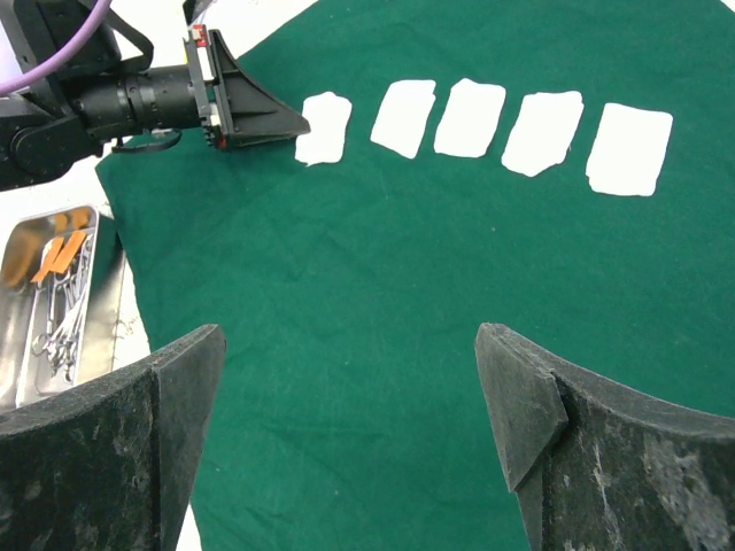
Prompt: Identify the one closer to the camera: the spot at pixel 624,450 or the spot at pixel 296,118.
Response: spot at pixel 624,450

Prompt: Tell which is farther away: the spot at pixel 381,255 or the spot at pixel 433,530.
Response: spot at pixel 381,255

Prompt: please estimate depth for the spot at pixel 496,270
(in inches) A rough figure will do.
Response: 14

Prompt: Quick one: depth of the spot at pixel 453,528, in inches? A rough figure will do.
Response: 13

